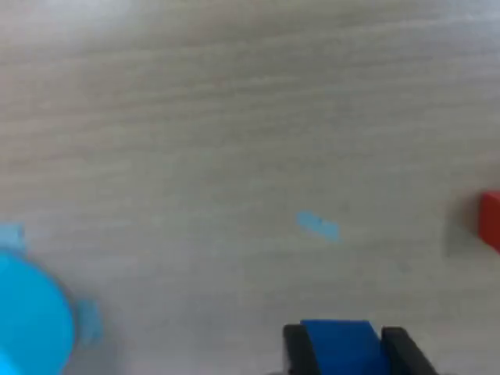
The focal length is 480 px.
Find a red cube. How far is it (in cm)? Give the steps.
Location: (490, 198)
Edge pixels: (489, 191), (489, 244)
Apparent span = 244 - 191 = 53 px
Physical span ≈ 2.6 cm
Depth = focal length * physical span / apparent span = 480 * 2.6 / 53 = 23.5 cm
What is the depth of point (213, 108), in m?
0.220
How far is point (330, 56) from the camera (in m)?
0.215
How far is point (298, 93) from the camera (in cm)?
21.9
